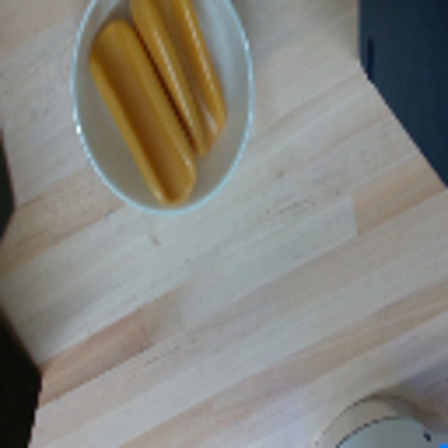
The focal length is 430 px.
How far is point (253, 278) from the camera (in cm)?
39.4
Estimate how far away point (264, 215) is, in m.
0.369
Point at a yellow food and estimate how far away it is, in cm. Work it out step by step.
Position in the image: (124, 75)
Endpoints: (121, 125), (168, 102)
Size in pixels = √((168 - 121)² + (125 - 102)²) = 52 px
Actual size ≈ 3.2 cm
Distance = focal length · actual size / size in pixels = 430 · 3.2 / 52 = 26.5 cm
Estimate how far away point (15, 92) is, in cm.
30.4
